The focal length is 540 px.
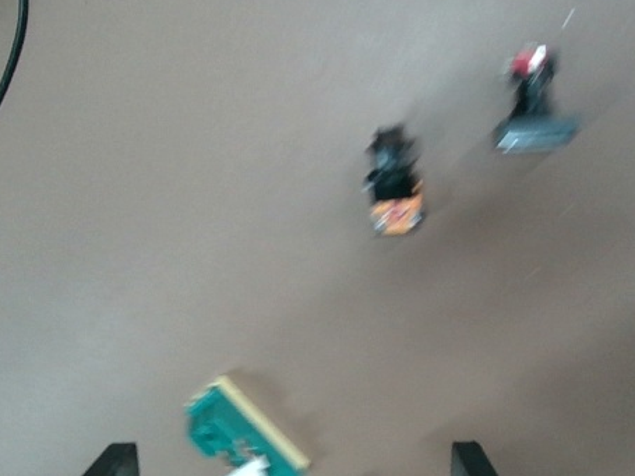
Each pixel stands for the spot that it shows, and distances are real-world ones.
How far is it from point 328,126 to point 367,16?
0.083m

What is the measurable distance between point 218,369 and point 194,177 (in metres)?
0.180

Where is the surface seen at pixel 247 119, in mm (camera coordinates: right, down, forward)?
(-55, -94, 436)

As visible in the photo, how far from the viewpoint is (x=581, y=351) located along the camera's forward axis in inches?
16.69

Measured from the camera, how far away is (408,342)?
17.93 inches

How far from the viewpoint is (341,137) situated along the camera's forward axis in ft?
1.386

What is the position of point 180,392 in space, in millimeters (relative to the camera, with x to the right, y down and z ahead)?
(-133, 151, 522)

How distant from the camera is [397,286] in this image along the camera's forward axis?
17.51 inches

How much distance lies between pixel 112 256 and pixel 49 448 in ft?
0.828

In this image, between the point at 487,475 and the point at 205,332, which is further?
the point at 205,332

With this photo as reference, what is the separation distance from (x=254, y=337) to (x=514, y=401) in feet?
0.763

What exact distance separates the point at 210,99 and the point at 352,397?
0.928ft

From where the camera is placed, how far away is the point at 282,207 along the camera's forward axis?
44.8 centimetres

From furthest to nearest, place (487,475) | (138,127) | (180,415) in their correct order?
(180,415) → (138,127) → (487,475)

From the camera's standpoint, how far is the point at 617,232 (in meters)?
0.394

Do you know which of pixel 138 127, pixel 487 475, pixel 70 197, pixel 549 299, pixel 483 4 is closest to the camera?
pixel 487 475

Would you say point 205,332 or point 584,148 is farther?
point 205,332

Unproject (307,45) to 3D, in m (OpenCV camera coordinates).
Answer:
(-0.007, -0.144, 0.410)

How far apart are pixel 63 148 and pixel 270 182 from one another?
0.189 meters

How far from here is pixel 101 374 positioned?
537mm

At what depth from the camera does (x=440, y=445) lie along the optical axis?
475 mm

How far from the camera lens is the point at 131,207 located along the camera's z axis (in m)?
0.480

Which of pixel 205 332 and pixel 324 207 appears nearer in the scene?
pixel 324 207
